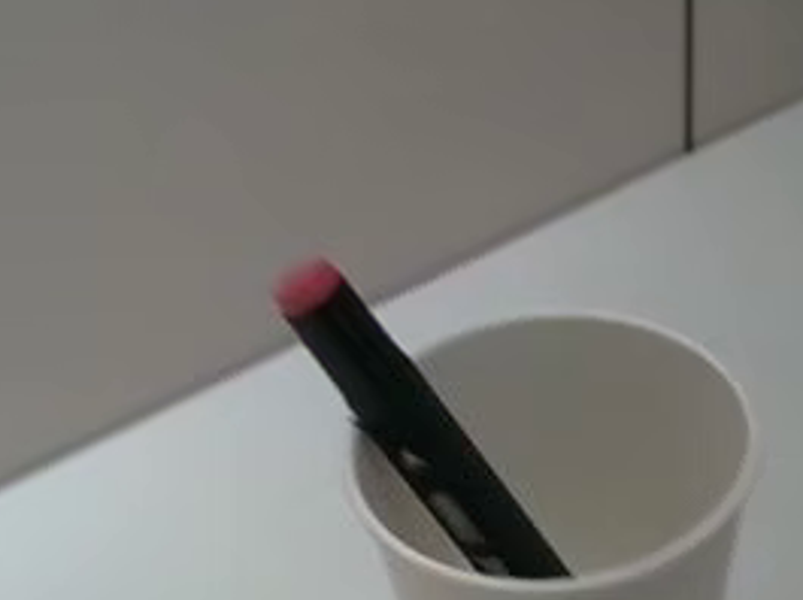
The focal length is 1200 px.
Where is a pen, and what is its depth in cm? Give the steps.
Position in the image: (386, 392)
Endpoints: (384, 455), (445, 410)
Apparent size = √((445 − 384)² + (455 − 410)²) = 76 px
True size ≈ 1.7 cm
Distance = focal length × true size / apparent size = 1200 × 1.7 / 76 = 26.8 cm
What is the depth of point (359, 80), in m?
0.446
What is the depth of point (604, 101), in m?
0.529
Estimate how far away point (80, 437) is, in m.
0.440
